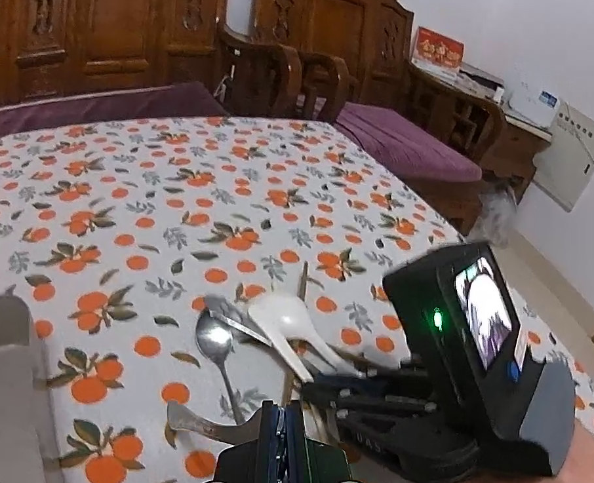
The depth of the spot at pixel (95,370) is 26.2 centimeters.
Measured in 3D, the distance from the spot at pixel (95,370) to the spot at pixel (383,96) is 161.5 centimeters.
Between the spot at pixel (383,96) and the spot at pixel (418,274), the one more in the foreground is the spot at pixel (418,274).
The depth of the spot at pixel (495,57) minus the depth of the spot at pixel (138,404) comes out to 149.9 centimeters.
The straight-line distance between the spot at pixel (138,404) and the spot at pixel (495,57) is 216.8 centimeters.
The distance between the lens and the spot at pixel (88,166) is 50.2 centimeters.
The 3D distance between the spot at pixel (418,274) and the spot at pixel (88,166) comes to 49.0 centimeters.
